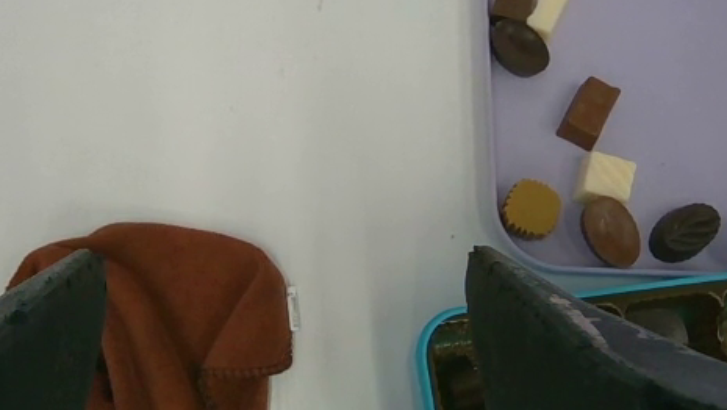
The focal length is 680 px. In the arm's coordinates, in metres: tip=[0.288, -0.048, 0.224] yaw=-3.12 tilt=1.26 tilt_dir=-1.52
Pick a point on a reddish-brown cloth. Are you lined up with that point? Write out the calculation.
Reddish-brown cloth: at (196, 335)
Where the gripper would land if lowered straight down: (330, 366)
Offset right in the picture: about -0.069 m
Offset up in the picture: about 0.016 m
Picture right, in the arm's axes = (cos(yaw), sin(yaw)) = (cos(-3.12), sin(-3.12)) = (-1.000, -0.022)
Picture up, in the arm's axes = (-sin(yaw), cos(yaw)) = (0.022, -1.000)
Move = offset right * picture right + offset up * picture up = -0.069 * (-1.000, -0.022) + 0.016 * (0.022, -1.000) = (0.069, -0.014) m
New position = tip + move = (0.288, -0.048) + (0.069, -0.014) = (0.357, -0.062) m
Length of the move = sqrt(0.069^2 + (-0.014)^2) = 0.070 m
Lined up (within 0.02 m)? 0.070 >= 0.02, so no
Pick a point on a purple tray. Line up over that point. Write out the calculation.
Purple tray: at (726, 19)
Where the gripper would land if lowered straight down: (330, 366)
Offset right in the picture: about 0.234 m
Offset up in the picture: about 0.186 m
Picture right, in the arm's axes = (cos(yaw), sin(yaw)) = (cos(-3.12), sin(-3.12)) = (-1.000, -0.022)
Picture up, in the arm's axes = (-sin(yaw), cos(yaw)) = (0.022, -1.000)
Move = offset right * picture right + offset up * picture up = 0.234 * (-1.000, -0.022) + 0.186 * (0.022, -1.000) = (-0.230, -0.191) m
New position = tip + move = (0.288, -0.048) + (-0.230, -0.191) = (0.058, -0.239) m
Length of the move = sqrt((-0.230)^2 + (-0.191)^2) = 0.299 m
Lined up already (within 0.02 m)? 0.299 >= 0.02, so no
